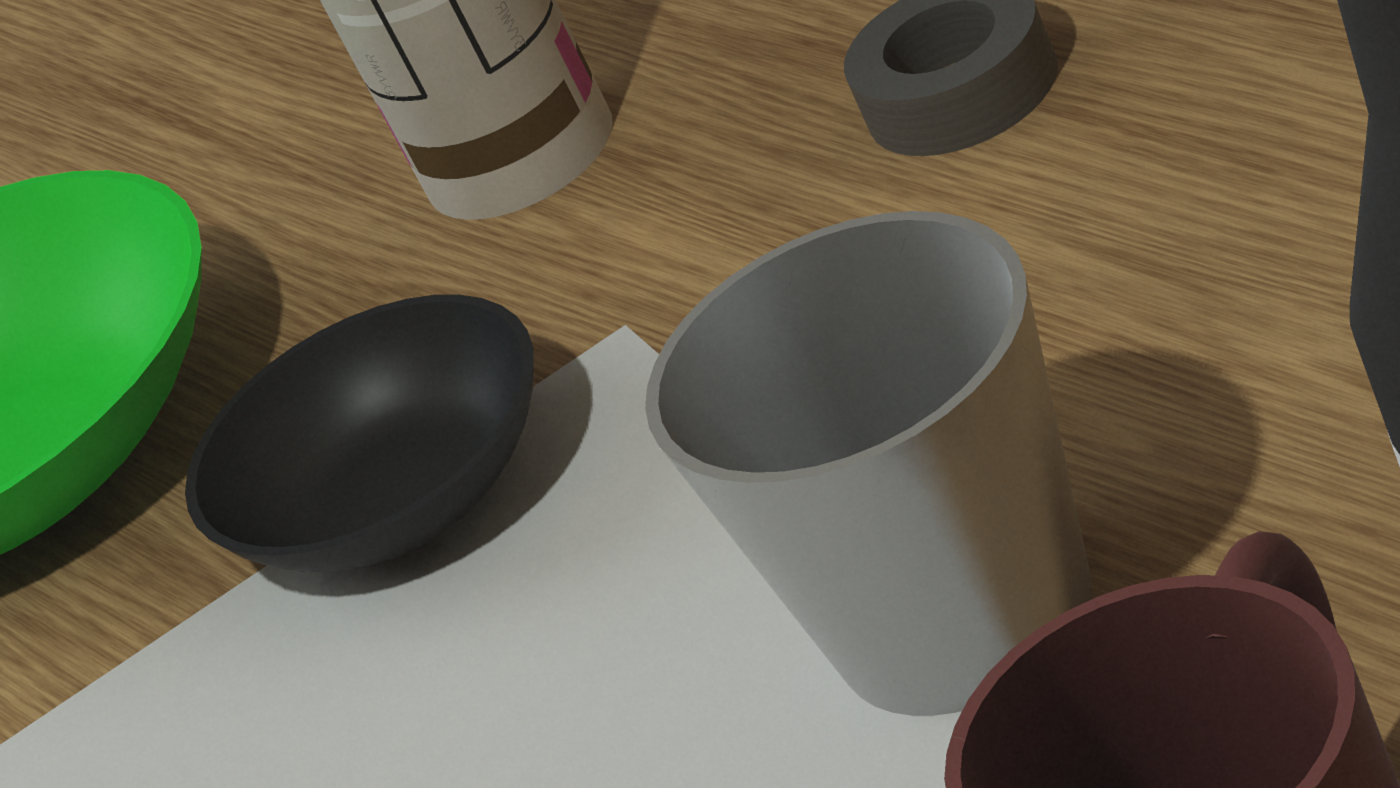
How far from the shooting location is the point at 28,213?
40.29 inches

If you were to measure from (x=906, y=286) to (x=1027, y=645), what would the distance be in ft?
0.50

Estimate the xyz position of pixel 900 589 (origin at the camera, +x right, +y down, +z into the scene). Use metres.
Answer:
(0.042, 0.041, 0.724)

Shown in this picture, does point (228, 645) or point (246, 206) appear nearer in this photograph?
point (228, 645)

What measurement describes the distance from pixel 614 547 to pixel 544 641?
0.03 metres

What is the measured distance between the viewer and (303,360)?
0.92 metres

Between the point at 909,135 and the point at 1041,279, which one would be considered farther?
the point at 909,135

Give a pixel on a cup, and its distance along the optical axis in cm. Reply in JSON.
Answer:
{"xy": [906, 512], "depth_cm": 70.8}

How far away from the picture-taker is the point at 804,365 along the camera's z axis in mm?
774

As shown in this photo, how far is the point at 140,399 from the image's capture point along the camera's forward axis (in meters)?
0.92

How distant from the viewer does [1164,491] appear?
0.78m

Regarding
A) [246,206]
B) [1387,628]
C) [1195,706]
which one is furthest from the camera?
[246,206]

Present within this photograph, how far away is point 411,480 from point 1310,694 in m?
0.33

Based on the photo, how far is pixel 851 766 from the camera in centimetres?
75.4

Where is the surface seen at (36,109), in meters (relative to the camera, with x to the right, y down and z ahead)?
(-0.220, -0.095, 1.154)

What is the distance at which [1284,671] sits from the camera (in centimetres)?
63.0

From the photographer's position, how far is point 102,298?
39.79 inches

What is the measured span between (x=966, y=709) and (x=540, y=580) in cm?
24.1
